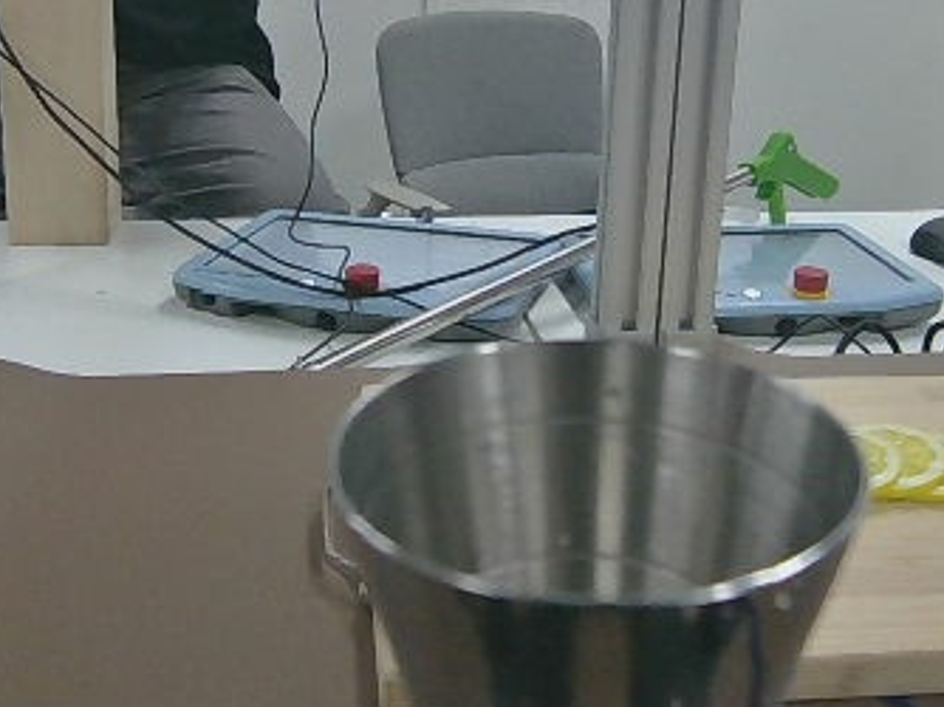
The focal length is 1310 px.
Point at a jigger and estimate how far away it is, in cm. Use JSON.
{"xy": [597, 535], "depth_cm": 20.5}
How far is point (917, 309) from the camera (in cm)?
109.7
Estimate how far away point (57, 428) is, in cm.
62.6
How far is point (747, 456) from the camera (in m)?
0.20
